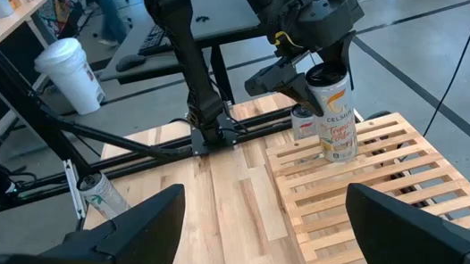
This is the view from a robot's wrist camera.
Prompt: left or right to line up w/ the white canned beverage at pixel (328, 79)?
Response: right

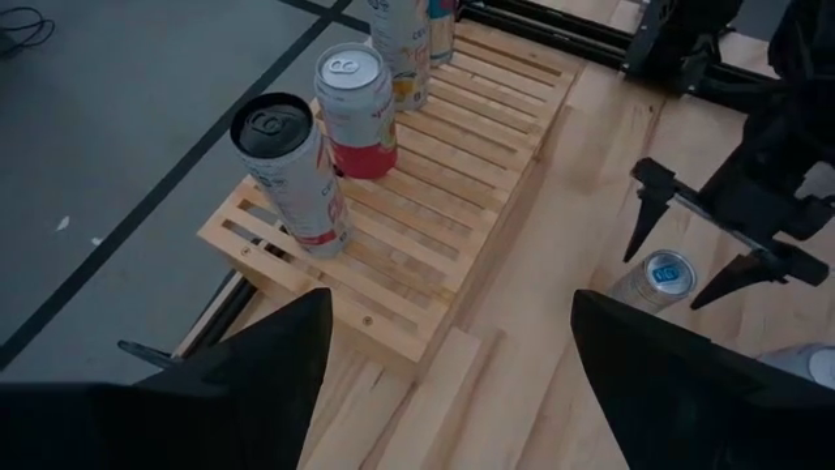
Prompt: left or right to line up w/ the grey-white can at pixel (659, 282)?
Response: right

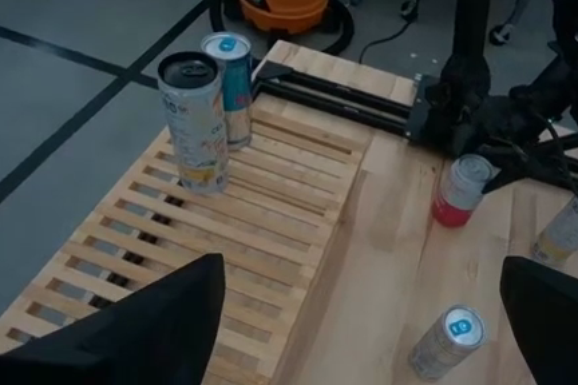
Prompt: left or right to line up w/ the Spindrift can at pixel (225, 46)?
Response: left

